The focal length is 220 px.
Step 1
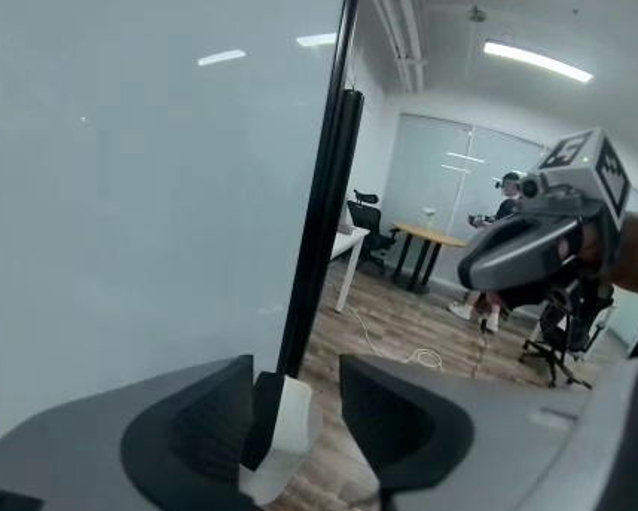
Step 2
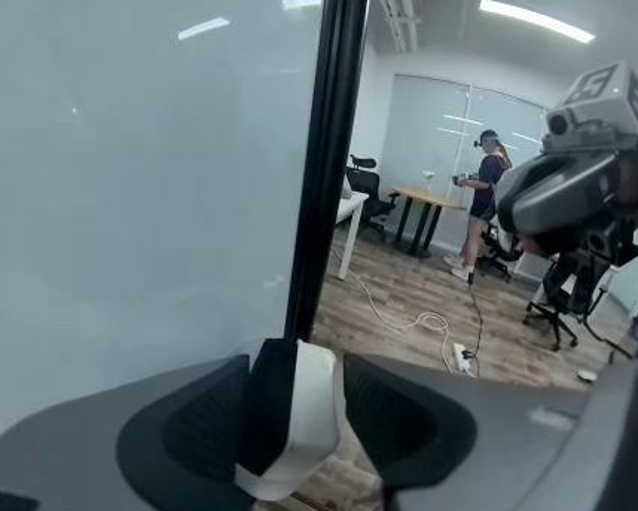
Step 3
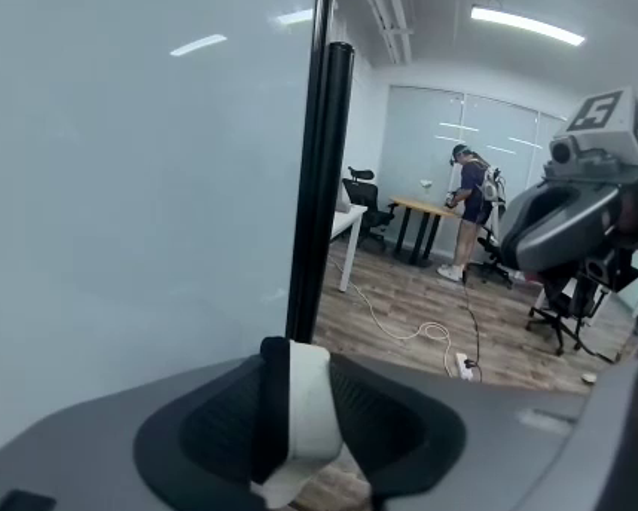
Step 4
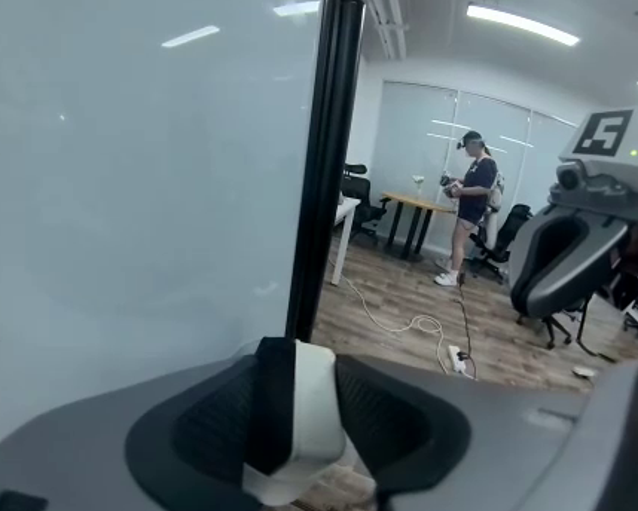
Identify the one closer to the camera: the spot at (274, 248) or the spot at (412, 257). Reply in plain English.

The nearer to the camera, of the spot at (274, 248) and the spot at (412, 257), is the spot at (274, 248).

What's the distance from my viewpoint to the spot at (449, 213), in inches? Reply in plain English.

The spot at (449, 213) lies at roughly 110.1 inches from the camera.

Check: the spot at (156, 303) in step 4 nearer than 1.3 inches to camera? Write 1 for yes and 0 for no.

0

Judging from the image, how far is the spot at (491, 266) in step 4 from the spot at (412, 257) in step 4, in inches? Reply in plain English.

The distance separating the spot at (491, 266) in step 4 and the spot at (412, 257) in step 4 is roughly 49.8 inches.

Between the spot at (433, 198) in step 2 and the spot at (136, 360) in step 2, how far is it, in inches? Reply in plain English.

The straight-line distance between the spot at (136, 360) in step 2 and the spot at (433, 198) in step 2 is 122.2 inches.

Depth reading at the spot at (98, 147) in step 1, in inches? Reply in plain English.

The spot at (98, 147) in step 1 has a depth from the camera of 1.5 inches.

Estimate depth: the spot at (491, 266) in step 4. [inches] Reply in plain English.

Measured from the camera, the spot at (491, 266) in step 4 is 114.2 inches away.

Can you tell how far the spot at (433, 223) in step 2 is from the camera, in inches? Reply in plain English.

The distance between the lens and the spot at (433, 223) in step 2 is 115.4 inches.

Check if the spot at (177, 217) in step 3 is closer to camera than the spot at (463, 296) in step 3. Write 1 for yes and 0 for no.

1

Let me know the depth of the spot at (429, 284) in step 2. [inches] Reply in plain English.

The camera is separated from the spot at (429, 284) in step 2 by 86.9 inches.

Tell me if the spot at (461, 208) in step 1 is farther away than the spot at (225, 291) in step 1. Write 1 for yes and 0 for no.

1

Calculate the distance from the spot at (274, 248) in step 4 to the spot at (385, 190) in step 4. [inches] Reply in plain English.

A straight line from the spot at (274, 248) in step 4 to the spot at (385, 190) in step 4 would be 139.4 inches long.

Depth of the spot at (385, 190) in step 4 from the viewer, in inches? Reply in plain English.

The spot at (385, 190) in step 4 lies at roughly 132.0 inches from the camera.

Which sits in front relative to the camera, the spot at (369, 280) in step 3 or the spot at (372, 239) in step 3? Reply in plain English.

Comparing the spot at (369, 280) in step 3 with the spot at (372, 239) in step 3, the nearer to the camera is the spot at (369, 280) in step 3.

